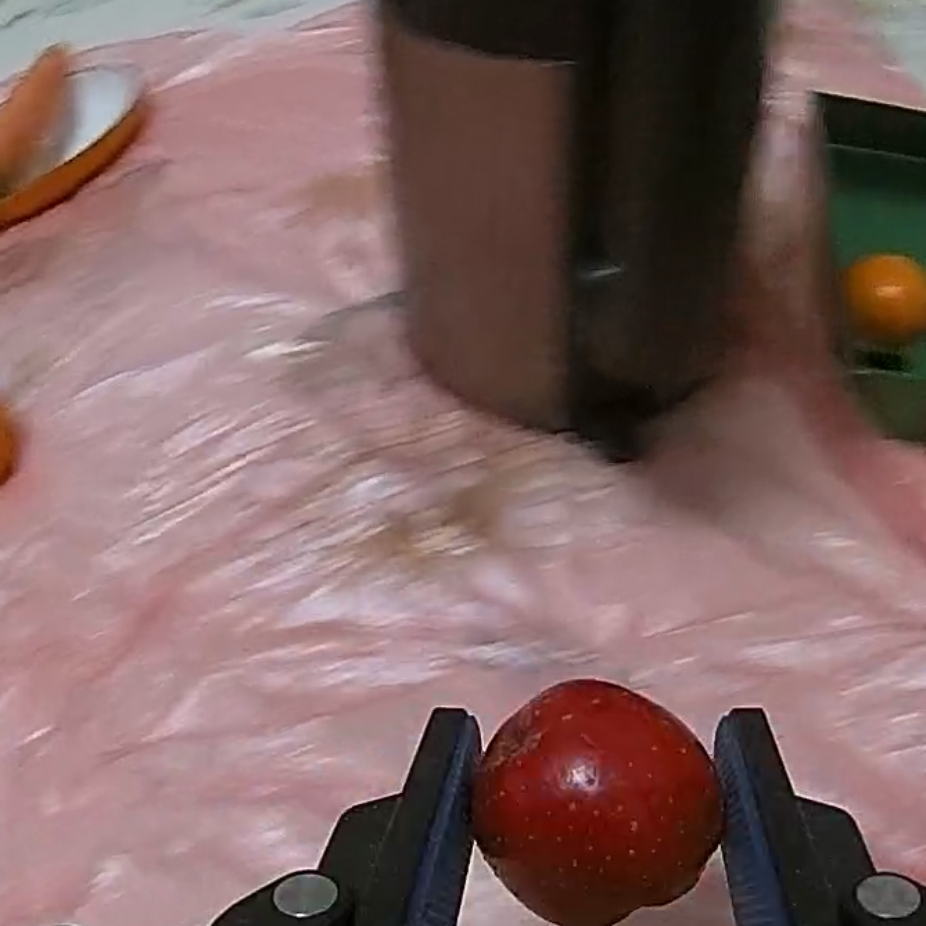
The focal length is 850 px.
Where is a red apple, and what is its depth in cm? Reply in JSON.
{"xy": [596, 801], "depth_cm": 9.7}
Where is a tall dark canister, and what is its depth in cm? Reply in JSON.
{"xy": [585, 65], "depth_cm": 19.5}
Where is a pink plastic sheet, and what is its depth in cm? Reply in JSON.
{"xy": [100, 689], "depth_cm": 23.3}
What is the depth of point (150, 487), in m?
0.282
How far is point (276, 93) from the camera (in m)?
0.449
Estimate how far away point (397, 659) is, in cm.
24.3
